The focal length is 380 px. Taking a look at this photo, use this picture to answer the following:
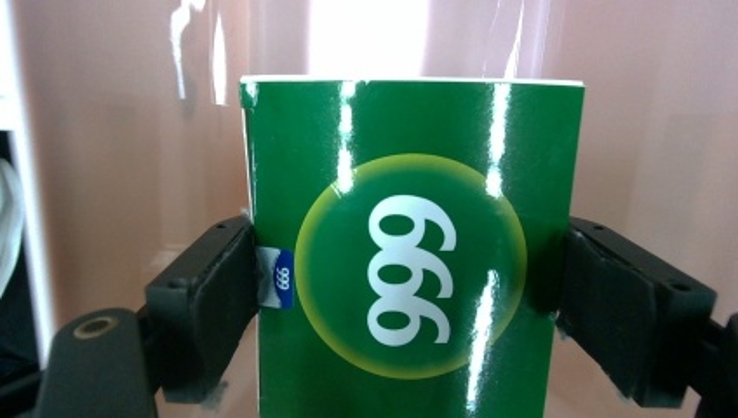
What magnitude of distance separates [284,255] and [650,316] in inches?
2.88

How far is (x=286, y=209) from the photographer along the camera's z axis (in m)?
0.087

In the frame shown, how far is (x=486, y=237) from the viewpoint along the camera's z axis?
0.085m

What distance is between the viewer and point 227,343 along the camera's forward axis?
7.8 centimetres

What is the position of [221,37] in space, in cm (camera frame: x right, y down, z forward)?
(-7.2, -8.4, 18.4)

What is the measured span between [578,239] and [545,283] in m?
0.013

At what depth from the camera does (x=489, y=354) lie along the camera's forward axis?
0.295ft

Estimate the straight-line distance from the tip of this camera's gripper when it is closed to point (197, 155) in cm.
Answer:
13.4

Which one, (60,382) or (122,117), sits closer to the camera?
(60,382)

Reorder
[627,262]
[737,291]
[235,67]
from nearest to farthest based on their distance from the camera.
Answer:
[627,262]
[235,67]
[737,291]

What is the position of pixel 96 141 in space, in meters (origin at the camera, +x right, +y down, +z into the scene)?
(-0.142, -0.035, 0.197)

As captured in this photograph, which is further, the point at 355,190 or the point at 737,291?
the point at 737,291

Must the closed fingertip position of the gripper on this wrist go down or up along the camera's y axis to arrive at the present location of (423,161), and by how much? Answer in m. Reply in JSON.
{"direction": "up", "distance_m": 0.017}

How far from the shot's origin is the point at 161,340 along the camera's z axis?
6.6cm

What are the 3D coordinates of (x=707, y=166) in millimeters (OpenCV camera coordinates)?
(179, -22, 198)

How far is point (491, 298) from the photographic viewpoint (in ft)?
0.288

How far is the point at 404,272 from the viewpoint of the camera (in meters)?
0.087

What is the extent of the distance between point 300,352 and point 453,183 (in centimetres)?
5.5

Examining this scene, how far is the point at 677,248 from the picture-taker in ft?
0.681

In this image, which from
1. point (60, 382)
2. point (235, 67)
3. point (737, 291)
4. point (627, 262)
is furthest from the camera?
point (737, 291)

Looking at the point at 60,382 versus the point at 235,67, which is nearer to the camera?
the point at 60,382

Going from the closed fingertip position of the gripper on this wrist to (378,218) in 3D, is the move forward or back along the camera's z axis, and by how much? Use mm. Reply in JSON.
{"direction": "back", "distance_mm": 27}

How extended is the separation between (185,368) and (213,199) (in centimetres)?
14.8

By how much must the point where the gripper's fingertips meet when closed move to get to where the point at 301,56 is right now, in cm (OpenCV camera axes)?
(-4.2, -8.2, 7.4)

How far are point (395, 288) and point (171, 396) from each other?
0.161ft

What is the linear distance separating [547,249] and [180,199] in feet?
0.605

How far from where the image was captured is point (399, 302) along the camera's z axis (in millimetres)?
88
